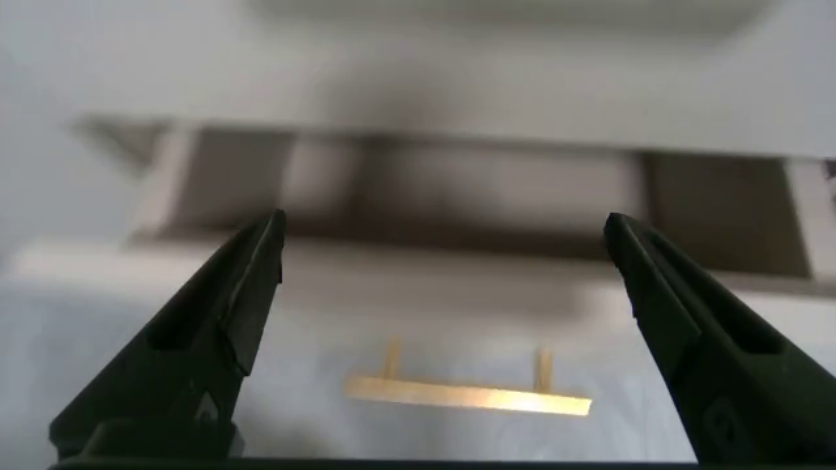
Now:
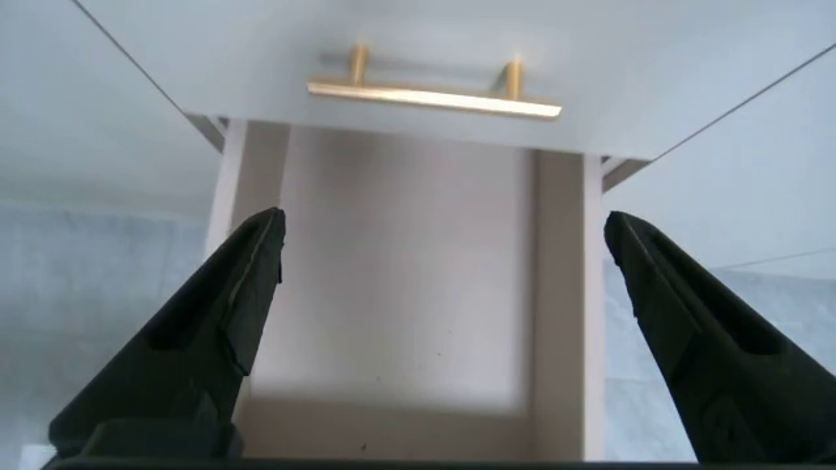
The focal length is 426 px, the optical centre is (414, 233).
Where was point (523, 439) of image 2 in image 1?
out of view
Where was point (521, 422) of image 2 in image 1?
out of view
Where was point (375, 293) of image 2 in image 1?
[408, 418]
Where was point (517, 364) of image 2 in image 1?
out of view
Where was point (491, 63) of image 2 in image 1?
out of view
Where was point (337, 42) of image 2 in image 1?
out of view
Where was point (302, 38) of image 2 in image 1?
out of view
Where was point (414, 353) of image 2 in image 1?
out of view
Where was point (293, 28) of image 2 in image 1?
out of view
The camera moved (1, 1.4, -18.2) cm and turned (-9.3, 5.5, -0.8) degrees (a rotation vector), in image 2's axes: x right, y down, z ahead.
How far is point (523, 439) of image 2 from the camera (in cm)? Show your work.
In image 1: out of view, so can't triangulate
Estimated depth ≈ 49.1 cm
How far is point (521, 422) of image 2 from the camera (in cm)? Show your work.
In image 1: out of view, so can't triangulate
Estimated depth ≈ 49.2 cm
